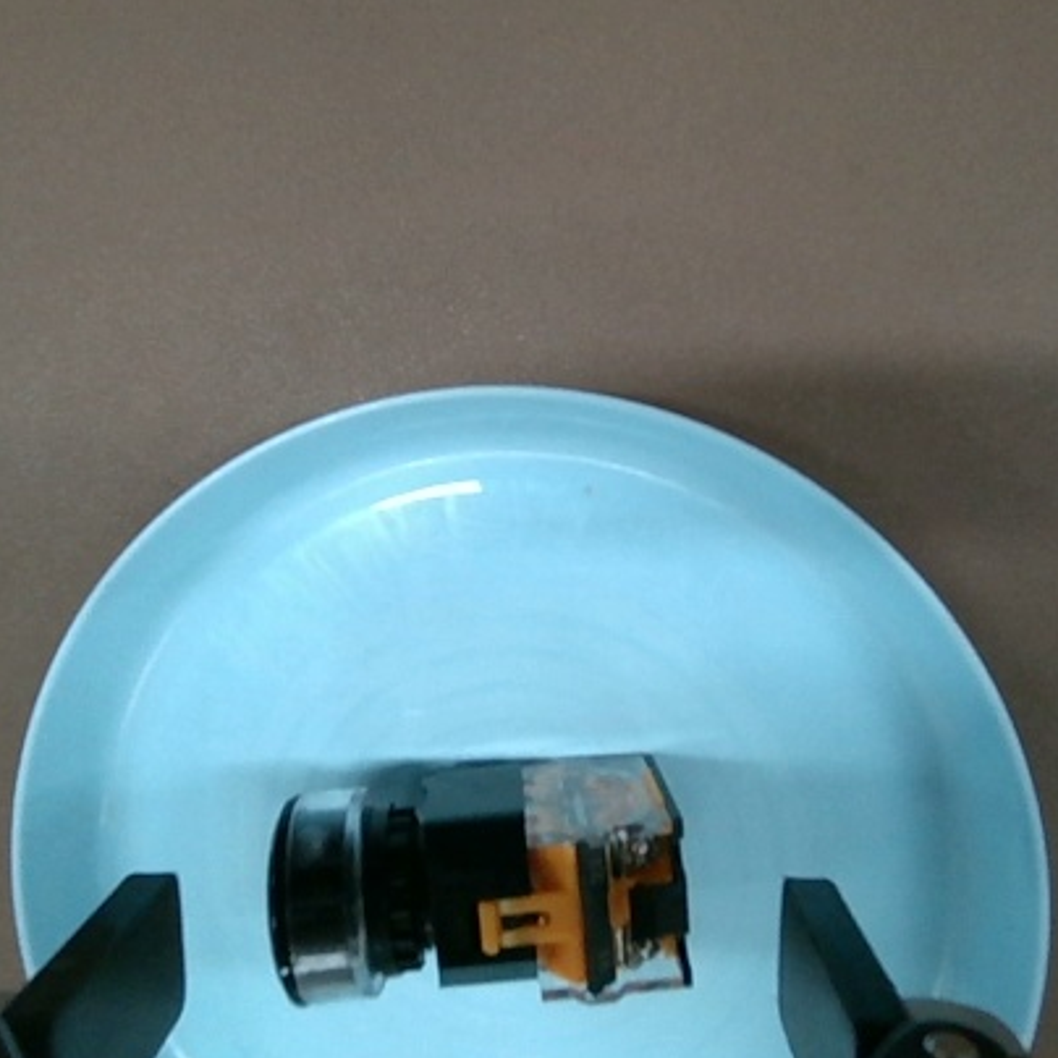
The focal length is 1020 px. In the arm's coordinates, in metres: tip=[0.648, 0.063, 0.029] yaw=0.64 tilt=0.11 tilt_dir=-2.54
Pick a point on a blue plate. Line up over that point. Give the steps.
Blue plate: pixel (480, 572)
Spot straight below the gripper: (481, 934)
Error right in the image ~ -0.003 m
Error up in the image ~ 0.057 m
Image right, in the arm's axes = (cos(yaw), sin(yaw)) = (cos(0.64), sin(0.64)) = (0.802, 0.597)
Image up, in the arm's axes = (-sin(yaw), cos(yaw)) = (-0.597, 0.802)
Move = error right * image right + error up * image up = -0.003 * (0.802, 0.597) + 0.057 * (-0.597, 0.802) = (-0.036, 0.044) m
Target = tip + move = (0.648, 0.063) + (-0.036, 0.044) = (0.612, 0.107) m
Distance to move = sqrt((-0.036)**2 + 0.044**2) = 0.057 m
Lined up to begin with (within 0.02 m)? 0.057 >= 0.02, so no
